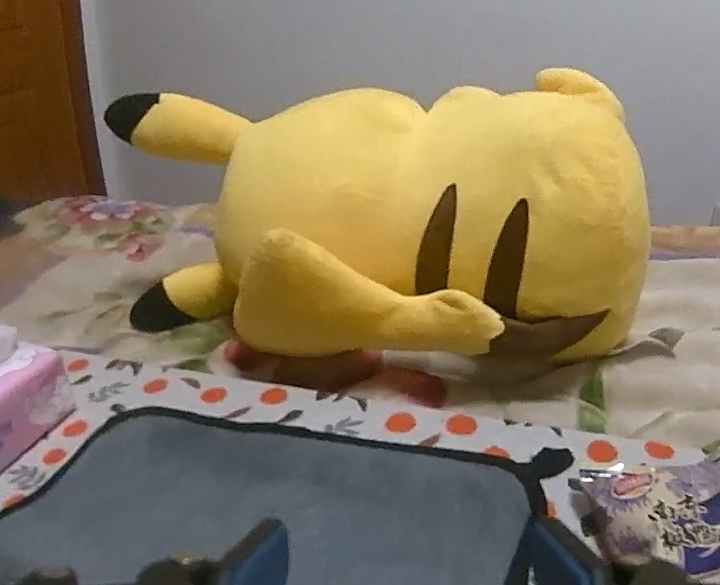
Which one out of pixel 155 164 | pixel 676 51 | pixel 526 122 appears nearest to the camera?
pixel 526 122

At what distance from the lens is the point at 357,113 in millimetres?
524

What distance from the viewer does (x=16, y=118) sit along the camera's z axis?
1.55m

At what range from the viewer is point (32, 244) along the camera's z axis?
823mm

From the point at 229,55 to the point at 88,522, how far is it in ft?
5.23

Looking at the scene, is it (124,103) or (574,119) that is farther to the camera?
(124,103)

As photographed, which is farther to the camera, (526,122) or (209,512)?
(526,122)

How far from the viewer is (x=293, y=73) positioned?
5.359 feet

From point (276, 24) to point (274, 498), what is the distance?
152.2 cm

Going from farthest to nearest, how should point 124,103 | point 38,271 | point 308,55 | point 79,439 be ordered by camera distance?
1. point 308,55
2. point 38,271
3. point 124,103
4. point 79,439

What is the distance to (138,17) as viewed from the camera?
5.590 feet

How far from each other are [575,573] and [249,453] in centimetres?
32.0

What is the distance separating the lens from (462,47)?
1.45 m

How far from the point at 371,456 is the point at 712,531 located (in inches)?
8.30

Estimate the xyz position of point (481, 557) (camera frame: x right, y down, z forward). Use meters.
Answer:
(0.061, 0.132, 0.286)

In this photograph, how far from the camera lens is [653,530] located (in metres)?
0.27

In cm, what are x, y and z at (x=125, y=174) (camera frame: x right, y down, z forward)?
(-78.2, -40.9, 194.1)

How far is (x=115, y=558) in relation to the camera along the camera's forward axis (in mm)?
291

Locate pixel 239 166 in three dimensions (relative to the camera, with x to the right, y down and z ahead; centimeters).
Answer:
(-10.8, -11.4, 54.0)

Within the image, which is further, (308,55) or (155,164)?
(155,164)

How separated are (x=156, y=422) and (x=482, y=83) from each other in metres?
1.30

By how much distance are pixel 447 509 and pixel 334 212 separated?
10.19 inches

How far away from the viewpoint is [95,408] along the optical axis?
0.47m
